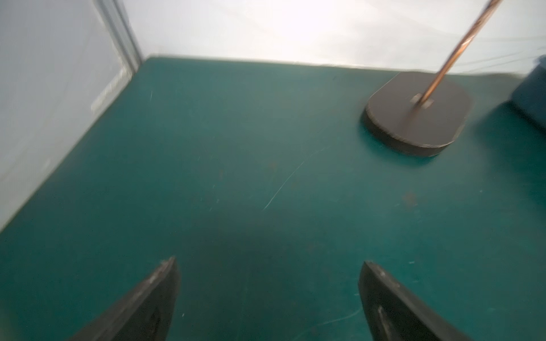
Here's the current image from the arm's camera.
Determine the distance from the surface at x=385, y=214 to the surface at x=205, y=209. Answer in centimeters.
Around 18.7 cm.
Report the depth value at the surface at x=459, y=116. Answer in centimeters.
The surface at x=459, y=116 sits about 27.4 cm away.
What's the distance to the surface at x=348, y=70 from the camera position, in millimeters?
About 383 mm from the camera.
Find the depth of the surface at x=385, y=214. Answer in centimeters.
20.1 cm or so.
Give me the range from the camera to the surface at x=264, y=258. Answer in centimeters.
Roughly 16.9 cm.
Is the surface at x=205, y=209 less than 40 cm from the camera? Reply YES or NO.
YES
